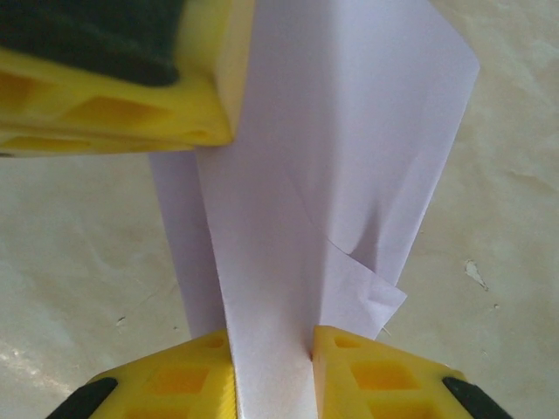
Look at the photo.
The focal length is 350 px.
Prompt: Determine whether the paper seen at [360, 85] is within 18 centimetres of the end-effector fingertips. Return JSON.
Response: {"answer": true}

